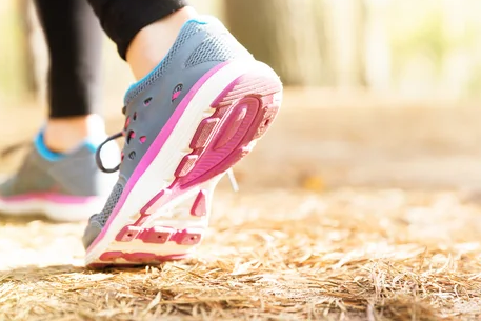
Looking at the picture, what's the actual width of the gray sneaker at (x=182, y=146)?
Edge to edge, the gray sneaker at (x=182, y=146) spans 10.8 centimeters.
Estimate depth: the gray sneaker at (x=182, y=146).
The distance between the lens and the gray sneaker at (x=182, y=146) is 87.0 centimeters.
